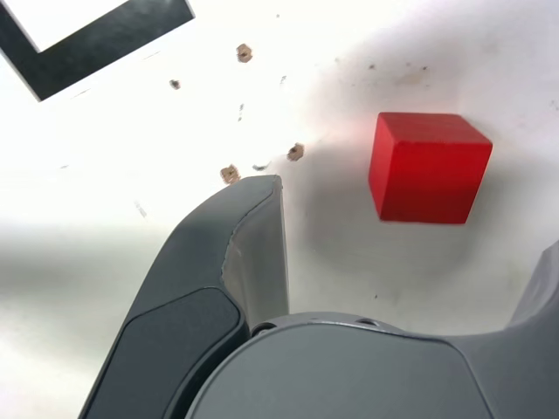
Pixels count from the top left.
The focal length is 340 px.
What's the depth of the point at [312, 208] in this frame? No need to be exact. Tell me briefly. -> The depth is 20cm.
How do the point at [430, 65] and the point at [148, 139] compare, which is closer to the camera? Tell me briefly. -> The point at [430, 65], it seems.
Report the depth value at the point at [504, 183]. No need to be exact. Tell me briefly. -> Roughly 18cm from the viewpoint.
